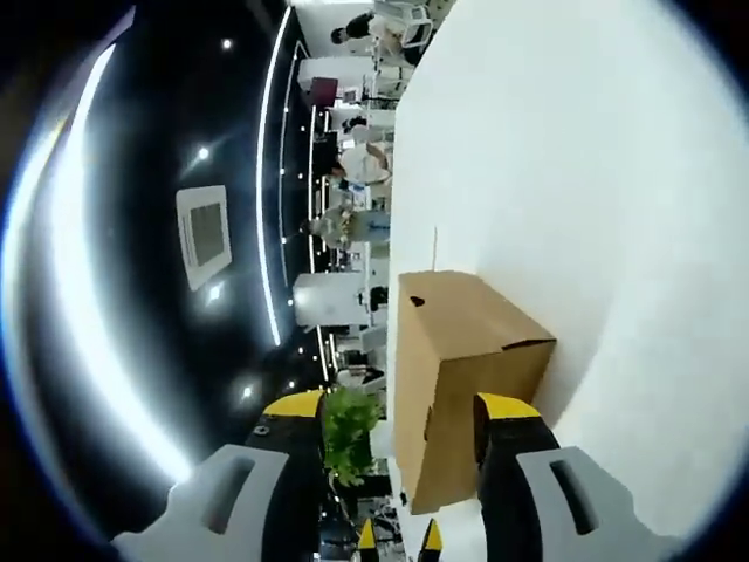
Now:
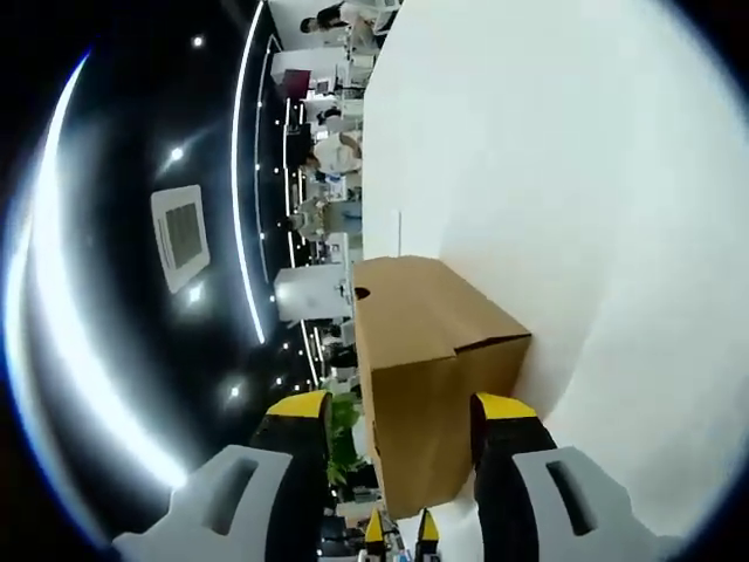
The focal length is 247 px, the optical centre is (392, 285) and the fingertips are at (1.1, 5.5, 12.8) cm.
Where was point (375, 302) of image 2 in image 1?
[429, 311]
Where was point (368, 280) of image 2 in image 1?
[420, 290]
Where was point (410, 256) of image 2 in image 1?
[451, 271]
